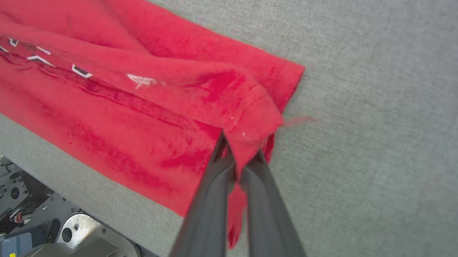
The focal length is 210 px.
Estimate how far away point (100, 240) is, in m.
0.375
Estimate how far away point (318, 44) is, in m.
0.137
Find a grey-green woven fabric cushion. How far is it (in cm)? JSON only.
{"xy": [390, 169], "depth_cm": 12.7}
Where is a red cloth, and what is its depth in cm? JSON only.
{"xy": [155, 83], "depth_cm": 14.1}
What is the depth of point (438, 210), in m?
0.121
